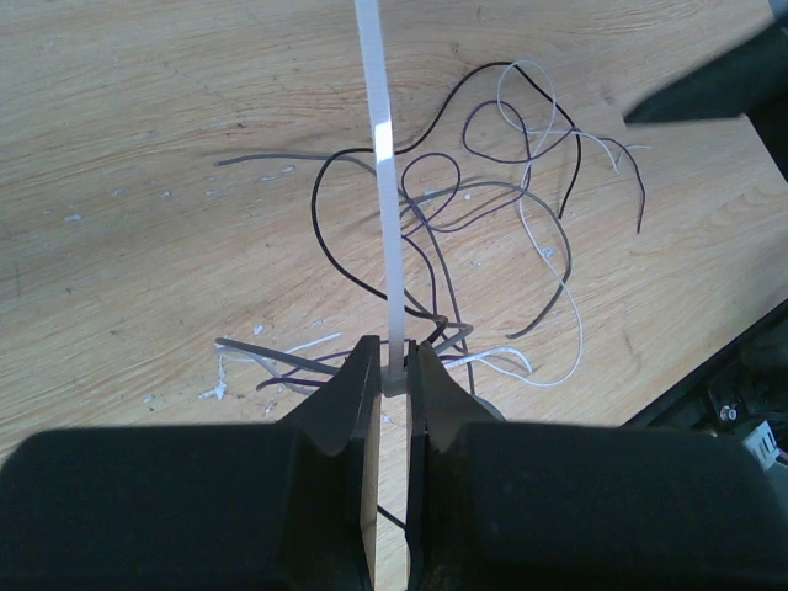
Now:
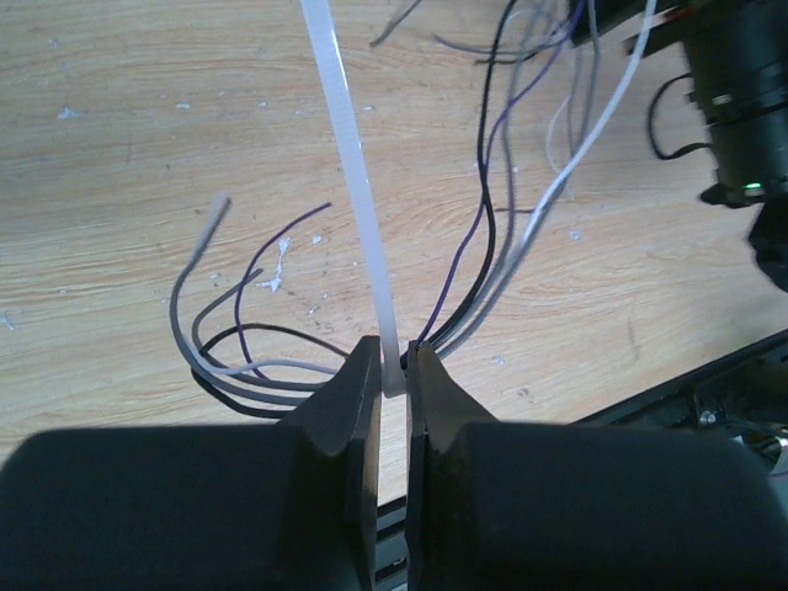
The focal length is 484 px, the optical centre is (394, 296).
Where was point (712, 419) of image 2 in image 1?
[733, 414]
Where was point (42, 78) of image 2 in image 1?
out of view
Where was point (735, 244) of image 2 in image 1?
[721, 218]
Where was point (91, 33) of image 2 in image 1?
out of view
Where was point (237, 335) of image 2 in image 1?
hidden
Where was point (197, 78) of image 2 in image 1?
[83, 182]
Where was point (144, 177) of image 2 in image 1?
[43, 309]
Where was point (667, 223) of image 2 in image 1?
[644, 214]
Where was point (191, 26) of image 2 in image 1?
[64, 125]
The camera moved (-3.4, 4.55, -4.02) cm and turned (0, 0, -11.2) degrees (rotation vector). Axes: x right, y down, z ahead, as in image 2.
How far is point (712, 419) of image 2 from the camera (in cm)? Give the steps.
Match in image 1: (733, 414)
Lens distortion: small
Without the rotation = (733, 414) rotated by (0, 0, 11.2) degrees = (704, 478)
Parallax in y = 478 - 419 = 59 px
Pixels from centre = 478 - 296 = 182 px
Depth = (focal length * move down - pixels from centre * move ahead) / parallax = (484 * 4.55 - 182 * (-4.02)) / 59 = (2202.2 - (-731.64)) / 59 = 2933.84 / 59 = 49.7 cm
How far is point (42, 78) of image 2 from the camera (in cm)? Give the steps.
Match in image 1: out of view, so can't triangulate
Depth: about 28.8 cm
